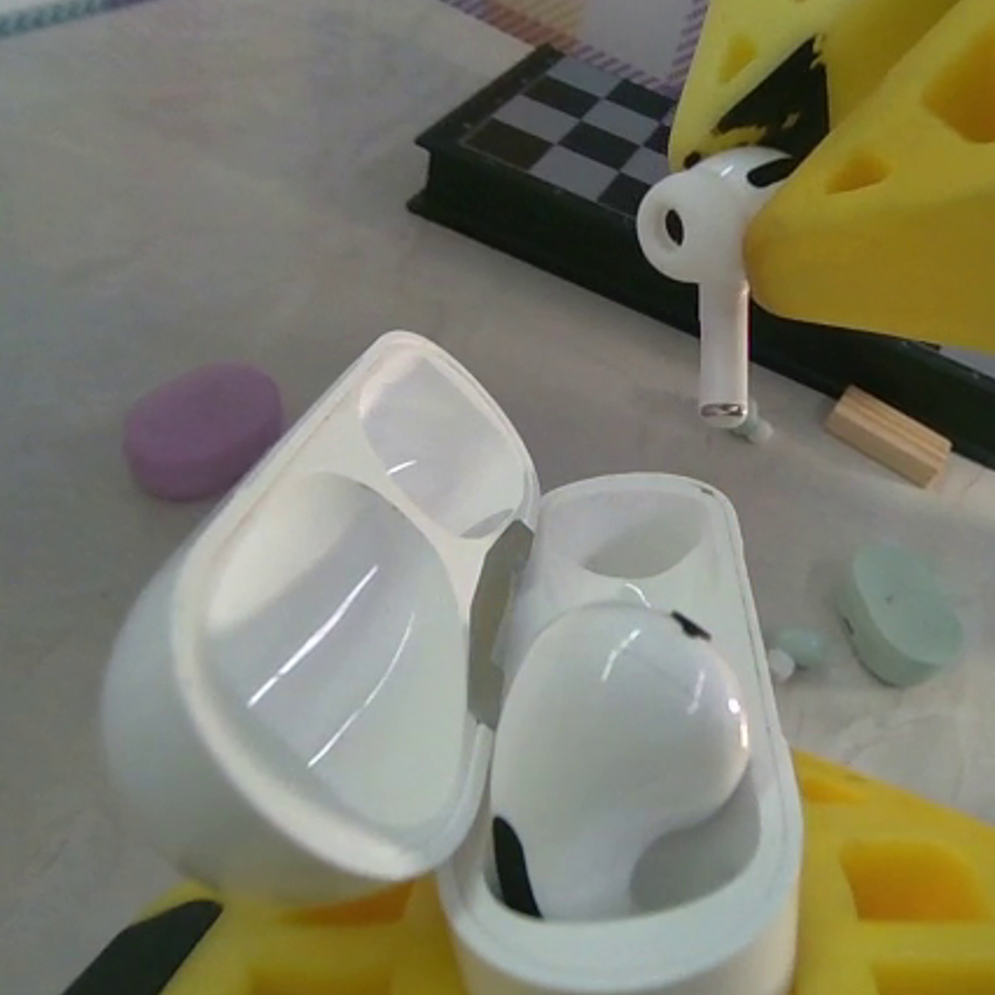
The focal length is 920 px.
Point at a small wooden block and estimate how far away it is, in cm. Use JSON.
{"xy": [891, 435], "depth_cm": 46.1}
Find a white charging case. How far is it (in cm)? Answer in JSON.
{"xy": [622, 956], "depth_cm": 4.7}
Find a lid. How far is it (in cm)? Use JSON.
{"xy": [307, 641], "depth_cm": 5.5}
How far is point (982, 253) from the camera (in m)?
0.091
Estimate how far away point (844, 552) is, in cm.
41.5
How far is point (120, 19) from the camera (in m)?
0.564
